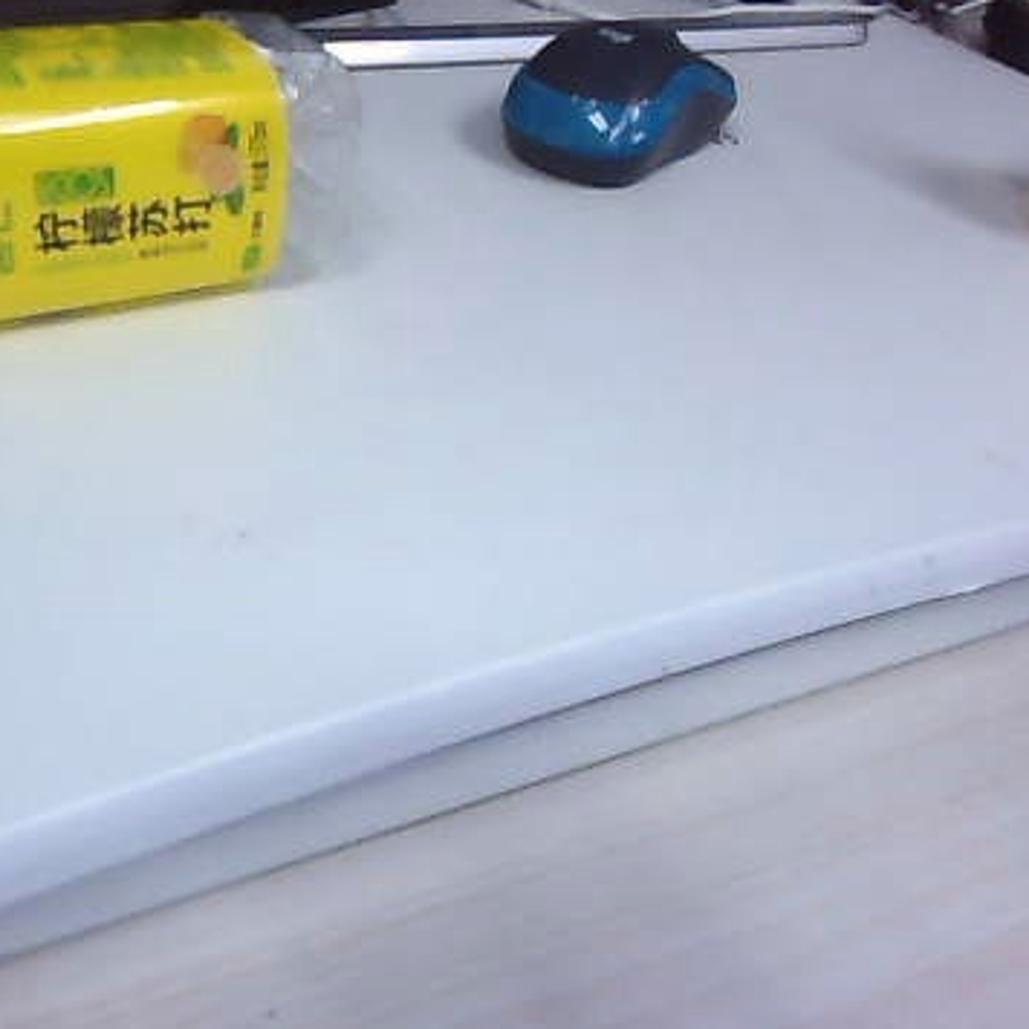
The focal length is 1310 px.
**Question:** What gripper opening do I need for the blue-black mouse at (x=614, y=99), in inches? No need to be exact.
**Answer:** The physical width of the blue-black mouse at (x=614, y=99) comes out to 2 in.

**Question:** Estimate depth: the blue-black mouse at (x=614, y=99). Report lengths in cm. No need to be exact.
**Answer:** The blue-black mouse at (x=614, y=99) is at a depth of 41 cm.

